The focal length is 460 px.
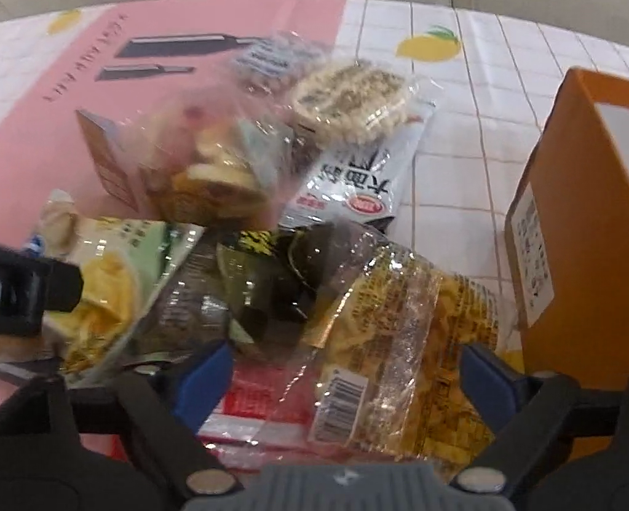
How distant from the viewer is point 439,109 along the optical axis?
1.054 feet

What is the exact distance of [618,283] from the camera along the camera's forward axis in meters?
0.126

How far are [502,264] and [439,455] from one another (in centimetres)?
12.4

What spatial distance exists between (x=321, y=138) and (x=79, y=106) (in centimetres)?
22.2

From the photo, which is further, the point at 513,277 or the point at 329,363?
the point at 513,277

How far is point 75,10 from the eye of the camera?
1.555 ft

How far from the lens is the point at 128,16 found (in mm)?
438

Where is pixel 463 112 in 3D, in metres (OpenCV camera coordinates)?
(0.111, -0.107, 0.319)

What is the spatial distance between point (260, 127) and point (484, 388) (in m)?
0.184

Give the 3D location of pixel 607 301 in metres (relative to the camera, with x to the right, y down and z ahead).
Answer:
(0.099, 0.017, 0.133)

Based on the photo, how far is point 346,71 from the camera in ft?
0.990

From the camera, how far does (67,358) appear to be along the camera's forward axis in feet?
0.554

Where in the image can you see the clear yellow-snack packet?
(403, 348)

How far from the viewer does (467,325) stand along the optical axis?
186 mm

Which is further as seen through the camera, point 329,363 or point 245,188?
point 245,188

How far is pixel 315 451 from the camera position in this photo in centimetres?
16.9

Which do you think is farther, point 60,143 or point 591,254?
point 60,143

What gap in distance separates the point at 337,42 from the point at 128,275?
0.966ft
